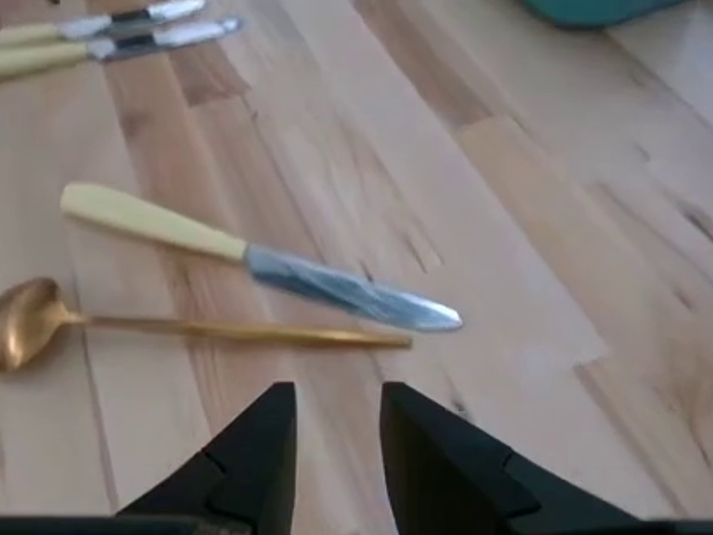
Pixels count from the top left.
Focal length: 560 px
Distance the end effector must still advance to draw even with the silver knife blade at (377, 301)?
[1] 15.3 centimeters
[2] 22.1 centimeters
[1] 15.3 centimeters

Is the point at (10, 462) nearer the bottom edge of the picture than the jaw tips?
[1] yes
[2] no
[1] yes

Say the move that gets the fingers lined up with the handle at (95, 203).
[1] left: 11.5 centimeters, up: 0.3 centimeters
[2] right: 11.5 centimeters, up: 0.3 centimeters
[1] left: 11.5 centimeters, up: 0.3 centimeters

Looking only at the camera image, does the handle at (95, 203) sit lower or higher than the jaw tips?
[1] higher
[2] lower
[1] higher

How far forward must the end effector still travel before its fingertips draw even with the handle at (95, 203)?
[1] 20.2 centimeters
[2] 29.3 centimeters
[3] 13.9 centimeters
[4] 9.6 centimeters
[1] 20.2 centimeters

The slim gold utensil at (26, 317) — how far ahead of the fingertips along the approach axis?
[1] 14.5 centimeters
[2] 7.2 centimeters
[1] 14.5 centimeters

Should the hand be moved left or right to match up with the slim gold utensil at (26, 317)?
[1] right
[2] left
[2] left

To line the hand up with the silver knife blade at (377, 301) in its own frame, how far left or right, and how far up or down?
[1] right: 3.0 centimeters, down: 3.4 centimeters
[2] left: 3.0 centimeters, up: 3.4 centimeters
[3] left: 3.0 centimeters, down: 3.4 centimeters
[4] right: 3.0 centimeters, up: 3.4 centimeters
[1] right: 3.0 centimeters, down: 3.4 centimeters

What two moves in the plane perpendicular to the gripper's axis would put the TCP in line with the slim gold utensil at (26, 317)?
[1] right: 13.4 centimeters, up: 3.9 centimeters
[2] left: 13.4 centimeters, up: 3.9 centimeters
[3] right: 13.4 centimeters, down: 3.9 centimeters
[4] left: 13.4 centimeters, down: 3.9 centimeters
[4] left: 13.4 centimeters, down: 3.9 centimeters

